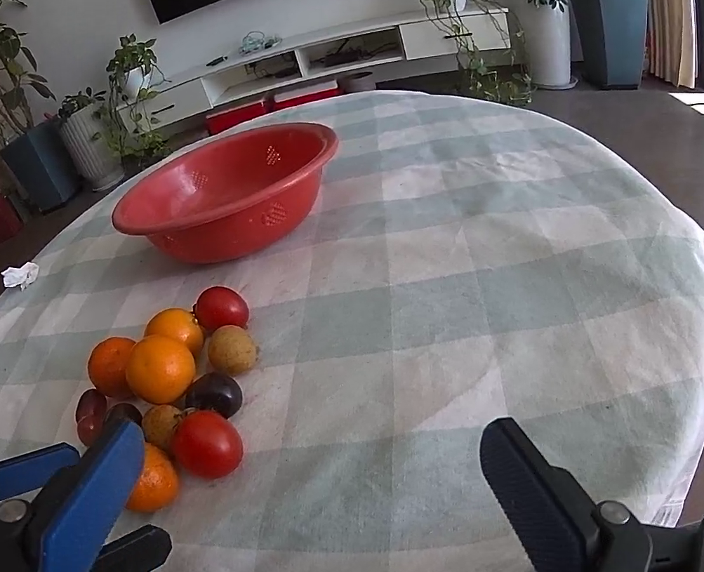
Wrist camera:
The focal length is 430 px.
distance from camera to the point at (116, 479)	3.3 inches
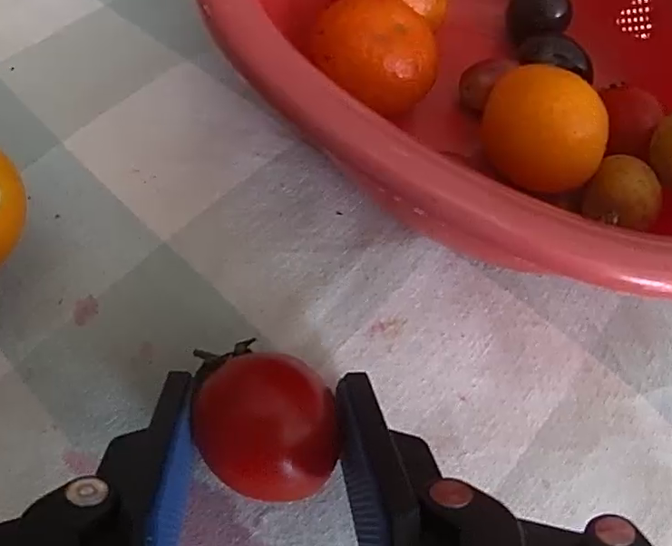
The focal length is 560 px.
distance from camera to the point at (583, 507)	4.9 inches
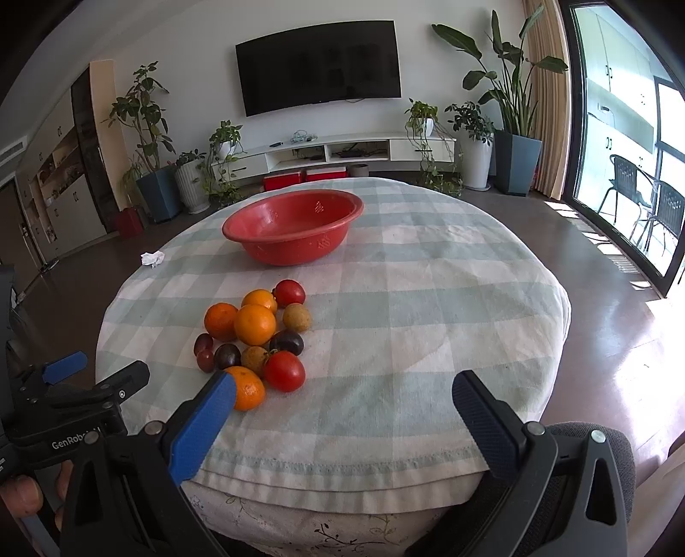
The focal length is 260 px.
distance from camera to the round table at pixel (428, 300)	10.5 inches
